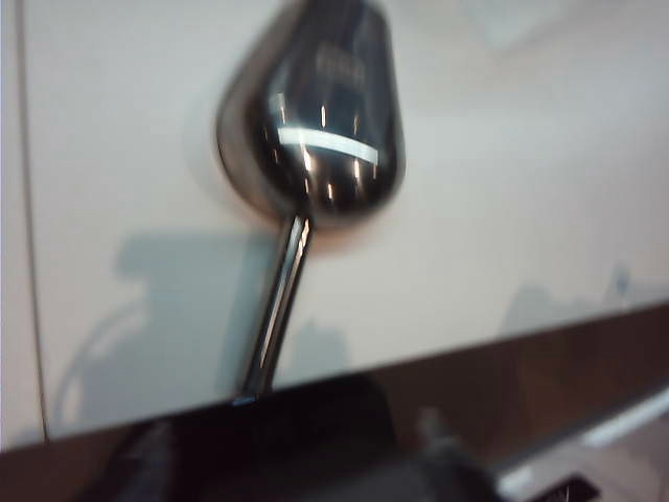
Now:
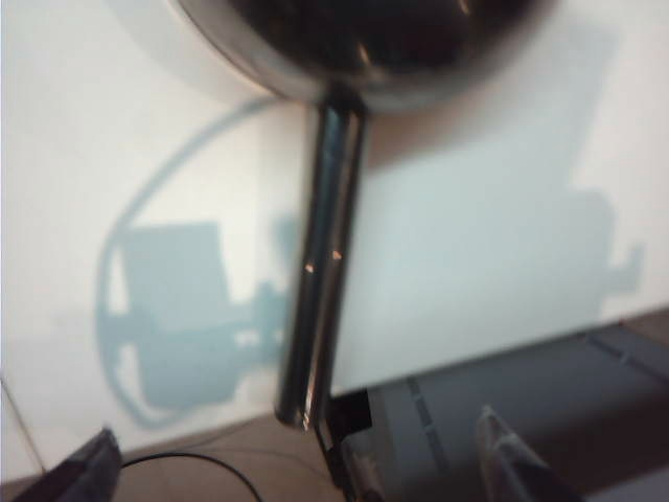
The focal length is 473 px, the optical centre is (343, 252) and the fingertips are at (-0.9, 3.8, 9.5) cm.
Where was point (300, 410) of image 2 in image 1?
[255, 380]
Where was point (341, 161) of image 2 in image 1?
[299, 246]
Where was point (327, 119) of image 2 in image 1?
[294, 225]
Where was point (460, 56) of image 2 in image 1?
[358, 204]
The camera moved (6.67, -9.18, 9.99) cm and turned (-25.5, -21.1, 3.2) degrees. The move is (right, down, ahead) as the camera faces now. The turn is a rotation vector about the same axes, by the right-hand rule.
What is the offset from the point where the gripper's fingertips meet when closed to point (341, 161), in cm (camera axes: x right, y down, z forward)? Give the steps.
In image 1: (299, 246)
Lens distortion: small
With the camera's turn undone = (299, 246) rotated by (25.5, 21.1, -3.2) degrees = (478, 9)
Disparity in y = 9 − 161 = -152 px
Pixels from centre = 9 − 252 = -243 px
Depth = (focal length × move down − pixels from centre × move ahead) / disparity = (473 × (-9.18) − (-243) × 9.99) / (-152) = (-4342.14 − (-2427.57)) / (-152) = -1914.57 / (-152) = 12.6 cm
Right of the camera = (x − centre x) × depth / focal length = (341 − 343) × 12.6 / 473 = -0.1 cm
Down from the camera = (y − centre y) × depth / focal length = (161 − 252) × 12.6 / 473 = -2.4 cm
Offset = (right, down, depth) − fingertips = (-0.1, -2.4, 12.6) − (-0.9, 3.8, 9.5) = (0.8, -6.2, 3.1) cm
Between the fingers? no
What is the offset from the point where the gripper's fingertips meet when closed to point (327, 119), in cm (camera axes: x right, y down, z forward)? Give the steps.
In image 1: (294, 225)
Lens distortion: small
With the camera's turn undone = (294, 225) rotated by (25.5, 21.1, -3.2) degrees = (472, -17)
Disparity in x = 472 − 327 = 145 px
Pixels from centre = 472 − 343 = 129 px
Depth = (focal length × move right − pixels from centre × move ahead) / disparity = (473 × 6.67 − 129 × 9.99) / 145 = (3154.91 − 1288.71) / 145 = 1866.2 / 145 = 12.9 cm
Right of the camera = (x − centre x) × depth / focal length = (327 − 343) × 12.9 / 473 = -0.4 cm
Down from the camera = (y − centre y) × depth / focal length = (119 − 252) × 12.9 / 473 = -3.6 cm
Offset = (right, down, depth) − fingertips = (-0.4, -3.6, 12.9) − (-0.9, 3.8, 9.5) = (0.5, -7.4, 3.4) cm
Between the fingers? no
